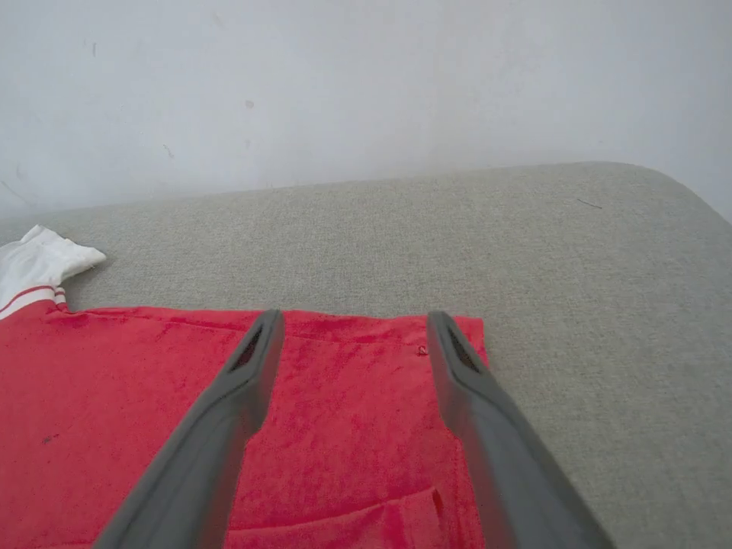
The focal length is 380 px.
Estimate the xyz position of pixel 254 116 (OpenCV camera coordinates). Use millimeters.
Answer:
(-135, -192, 450)

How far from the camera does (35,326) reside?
0.781 ft

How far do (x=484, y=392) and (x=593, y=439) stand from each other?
145 mm

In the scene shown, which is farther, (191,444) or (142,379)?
(142,379)

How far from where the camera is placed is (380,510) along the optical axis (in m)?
0.157

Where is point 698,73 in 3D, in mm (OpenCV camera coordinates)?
(382, -231, 421)

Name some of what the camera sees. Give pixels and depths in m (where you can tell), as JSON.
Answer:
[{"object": "hem", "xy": [471, 332]}, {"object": "white wall", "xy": [358, 83], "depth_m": 0.426}]

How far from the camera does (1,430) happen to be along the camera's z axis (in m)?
0.189

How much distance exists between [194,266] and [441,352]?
0.769 feet

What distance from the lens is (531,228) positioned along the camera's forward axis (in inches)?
11.59

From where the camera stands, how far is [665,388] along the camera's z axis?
0.197m

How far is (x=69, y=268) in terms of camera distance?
0.914 ft

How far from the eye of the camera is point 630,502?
16.2 centimetres

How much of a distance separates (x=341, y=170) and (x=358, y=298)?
11.66 inches

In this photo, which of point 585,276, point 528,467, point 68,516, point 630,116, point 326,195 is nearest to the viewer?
point 528,467

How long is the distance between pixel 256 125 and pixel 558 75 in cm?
35.7

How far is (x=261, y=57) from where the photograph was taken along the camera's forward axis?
15.97 inches
